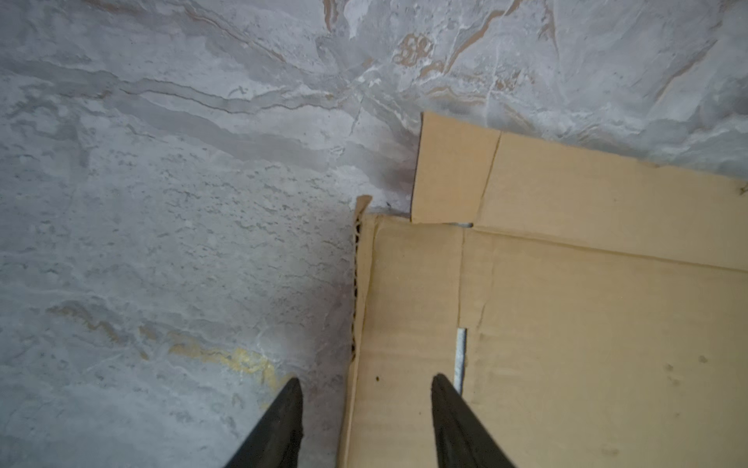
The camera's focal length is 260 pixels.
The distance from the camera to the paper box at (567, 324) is 149 mm.
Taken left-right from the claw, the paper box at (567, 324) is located 117 mm right.
